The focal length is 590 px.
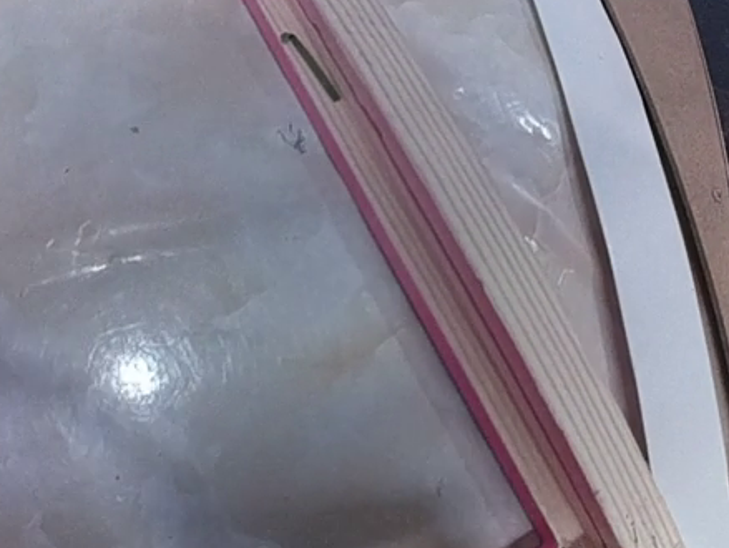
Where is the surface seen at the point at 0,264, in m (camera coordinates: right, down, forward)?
(-0.075, -0.003, 0.105)

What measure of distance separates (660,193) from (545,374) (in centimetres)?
7.0

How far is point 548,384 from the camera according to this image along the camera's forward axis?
108 mm

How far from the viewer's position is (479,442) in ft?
0.378

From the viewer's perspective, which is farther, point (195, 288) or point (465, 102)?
point (465, 102)

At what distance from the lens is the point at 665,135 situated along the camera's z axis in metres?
0.149

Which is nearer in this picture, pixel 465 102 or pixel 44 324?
pixel 44 324

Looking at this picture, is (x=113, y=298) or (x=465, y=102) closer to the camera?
(x=113, y=298)

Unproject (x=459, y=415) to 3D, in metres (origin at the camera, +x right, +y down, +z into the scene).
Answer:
(0.019, 0.029, 0.116)

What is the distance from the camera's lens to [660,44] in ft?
0.530

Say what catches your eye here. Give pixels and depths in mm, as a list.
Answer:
- brown backing board (650,48): 160 mm

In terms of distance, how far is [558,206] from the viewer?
0.134 meters

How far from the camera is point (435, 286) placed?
12.0 cm

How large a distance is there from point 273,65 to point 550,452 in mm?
105

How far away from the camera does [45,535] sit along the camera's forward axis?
3.64 inches

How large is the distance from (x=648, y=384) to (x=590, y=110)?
73mm

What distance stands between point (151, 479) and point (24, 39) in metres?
0.107

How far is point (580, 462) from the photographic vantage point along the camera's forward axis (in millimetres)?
103
